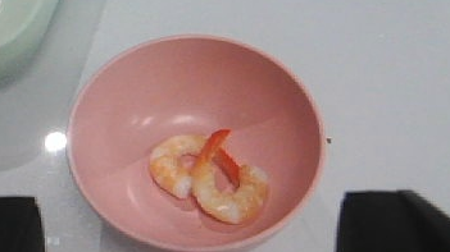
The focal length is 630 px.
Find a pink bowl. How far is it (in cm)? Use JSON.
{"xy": [168, 87], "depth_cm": 37.5}
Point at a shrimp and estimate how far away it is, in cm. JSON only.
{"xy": [239, 206], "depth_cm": 34.4}
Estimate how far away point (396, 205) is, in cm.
9.9
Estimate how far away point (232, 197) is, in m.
0.347
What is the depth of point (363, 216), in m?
0.097
